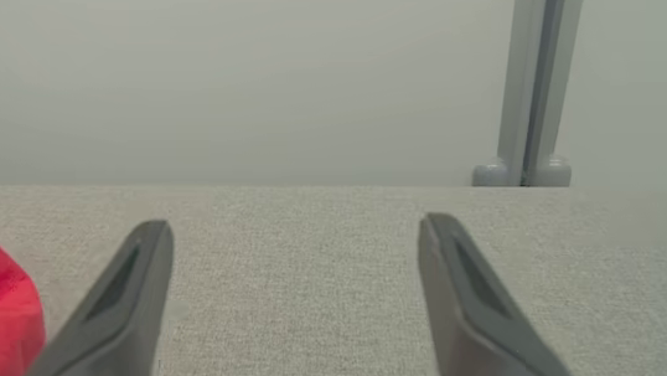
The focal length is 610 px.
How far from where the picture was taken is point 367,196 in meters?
0.416

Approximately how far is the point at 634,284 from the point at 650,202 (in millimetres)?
94

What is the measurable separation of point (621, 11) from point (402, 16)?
22.8 centimetres

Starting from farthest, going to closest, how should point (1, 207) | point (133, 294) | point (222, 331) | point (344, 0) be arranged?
point (344, 0) → point (1, 207) → point (222, 331) → point (133, 294)

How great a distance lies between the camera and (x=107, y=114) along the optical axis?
2.286 ft

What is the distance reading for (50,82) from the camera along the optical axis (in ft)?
2.221

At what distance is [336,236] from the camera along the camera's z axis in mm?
367

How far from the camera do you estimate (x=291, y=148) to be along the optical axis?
0.715 metres

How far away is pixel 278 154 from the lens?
718 millimetres

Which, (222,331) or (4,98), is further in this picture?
(4,98)

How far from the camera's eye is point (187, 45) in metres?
0.659

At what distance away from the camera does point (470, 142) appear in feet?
2.338

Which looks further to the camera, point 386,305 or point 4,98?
point 4,98

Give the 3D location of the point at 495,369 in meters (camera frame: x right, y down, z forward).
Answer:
(0.020, 0.023, 0.079)

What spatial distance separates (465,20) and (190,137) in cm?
33.3

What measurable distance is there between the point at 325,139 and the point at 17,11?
1.207 ft

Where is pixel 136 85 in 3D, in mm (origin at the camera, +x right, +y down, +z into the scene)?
(-224, -117, 679)

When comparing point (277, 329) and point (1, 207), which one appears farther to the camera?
point (1, 207)

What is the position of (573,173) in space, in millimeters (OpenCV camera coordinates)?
(276, -18, 728)

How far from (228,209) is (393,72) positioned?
1.088ft

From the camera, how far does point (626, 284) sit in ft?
1.065

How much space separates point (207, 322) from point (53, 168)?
52.5 centimetres

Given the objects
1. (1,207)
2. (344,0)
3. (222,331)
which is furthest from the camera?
(344,0)
